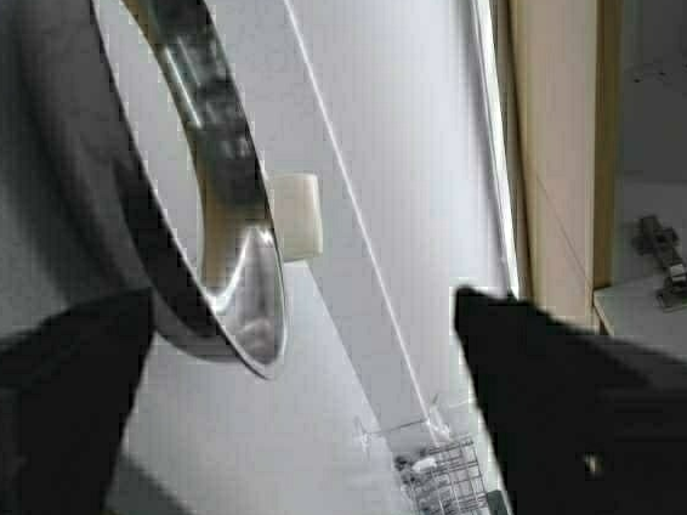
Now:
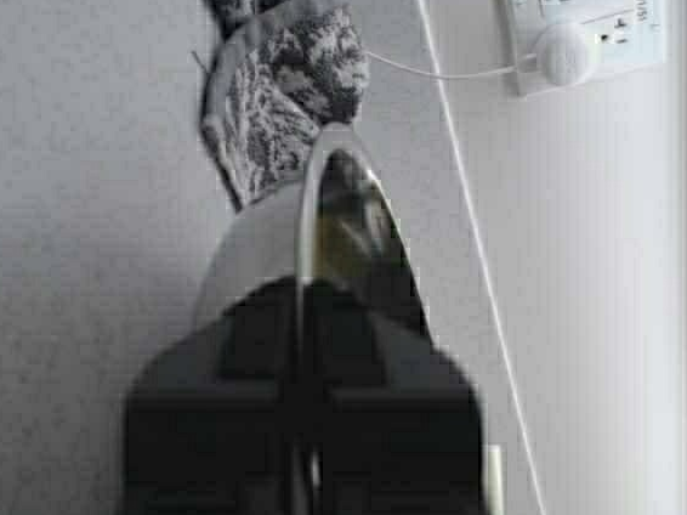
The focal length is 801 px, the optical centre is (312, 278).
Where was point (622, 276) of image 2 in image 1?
[398, 42]
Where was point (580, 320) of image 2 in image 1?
[372, 85]
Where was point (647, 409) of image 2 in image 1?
[436, 163]
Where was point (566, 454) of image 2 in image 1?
[377, 209]
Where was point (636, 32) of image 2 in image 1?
out of view
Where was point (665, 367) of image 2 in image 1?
[444, 123]
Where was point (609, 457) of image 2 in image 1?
[414, 210]
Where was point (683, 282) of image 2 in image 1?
[447, 44]
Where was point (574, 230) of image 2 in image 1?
[354, 2]
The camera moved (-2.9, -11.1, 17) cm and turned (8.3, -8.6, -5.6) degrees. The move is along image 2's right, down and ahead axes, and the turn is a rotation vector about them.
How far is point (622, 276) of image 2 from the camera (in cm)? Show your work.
Match in image 1: (398, 42)
Lens distortion: small
Without the rotation = (398, 42) rotated by (-8.3, 8.6, 5.6) degrees = (535, 174)
Parallax in y = 174 - 276 = -102 px
Pixels from centre = 174 - 278 = -104 px
Depth = (focal length * move down - pixels from centre * move ahead) / parallax = (801 * (-11.1) - (-104) * 17) / (-102) = (-8891.1 - (-1768)) / (-102) = -7123.1 / (-102) = 69.8 cm
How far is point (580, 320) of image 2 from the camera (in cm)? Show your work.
Match in image 1: (372, 85)
Lens distortion: small
Without the rotation = (372, 85) rotated by (-8.3, 8.6, 5.6) degrees = (505, 214)
Parallax in y = 214 - 320 = -106 px
Pixels from centre = 214 - 278 = -64 px
Depth = (focal length * move down - pixels from centre * move ahead) / parallax = (801 * (-11.1) - (-64) * 17) / (-106) = (-8891.1 - (-1088)) / (-106) = -7803.1 / (-106) = 73.6 cm
